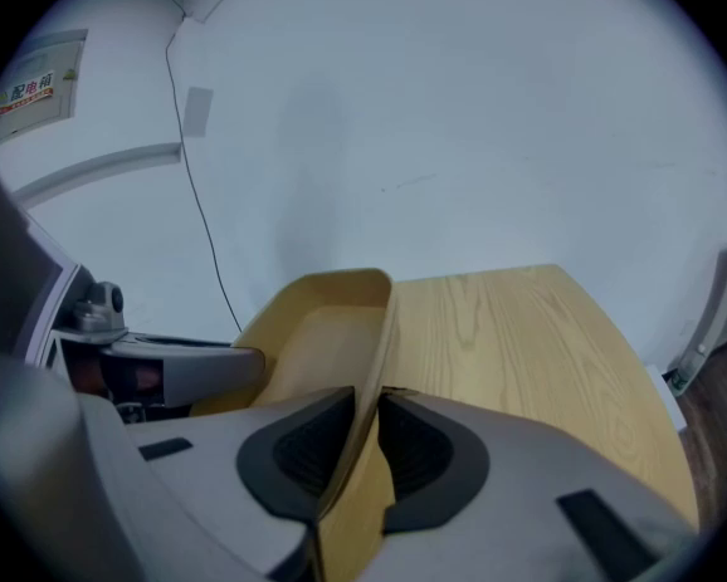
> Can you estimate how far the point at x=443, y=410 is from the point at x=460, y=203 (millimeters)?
approximately 424 mm
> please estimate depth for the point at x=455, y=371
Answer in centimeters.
approximately 22.3 cm
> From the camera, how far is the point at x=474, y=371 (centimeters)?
approximately 21.2 cm
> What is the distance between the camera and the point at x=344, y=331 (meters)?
approximately 0.161 m
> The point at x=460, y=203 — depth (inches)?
approximately 14.5 in
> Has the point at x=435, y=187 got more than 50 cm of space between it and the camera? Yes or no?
no
